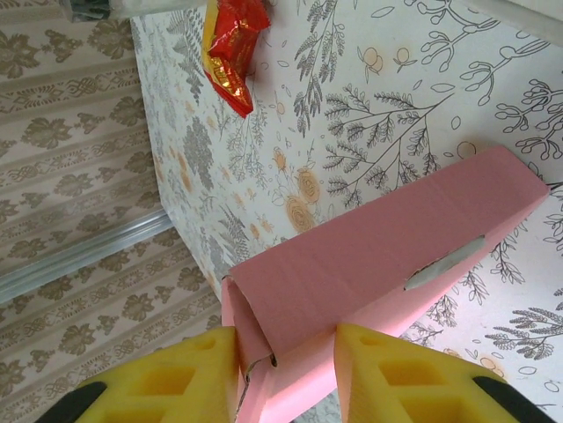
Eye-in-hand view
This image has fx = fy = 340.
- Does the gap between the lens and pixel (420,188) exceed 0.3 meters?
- No.
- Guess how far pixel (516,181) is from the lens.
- Around 13.4 centimeters.
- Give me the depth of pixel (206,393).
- 6.0 centimeters.
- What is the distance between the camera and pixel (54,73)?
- Somewhere near 49.1 centimeters.
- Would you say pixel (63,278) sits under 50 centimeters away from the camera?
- No.
